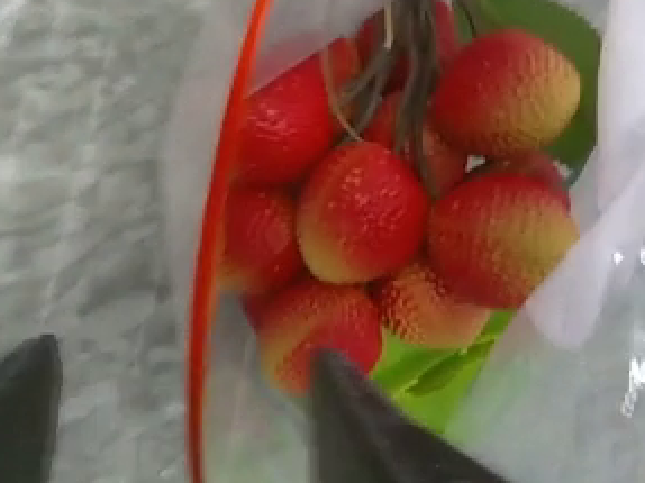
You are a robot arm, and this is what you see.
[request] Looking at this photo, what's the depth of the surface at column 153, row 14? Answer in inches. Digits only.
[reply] 11.8
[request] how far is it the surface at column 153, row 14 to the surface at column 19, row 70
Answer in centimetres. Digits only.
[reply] 5.1
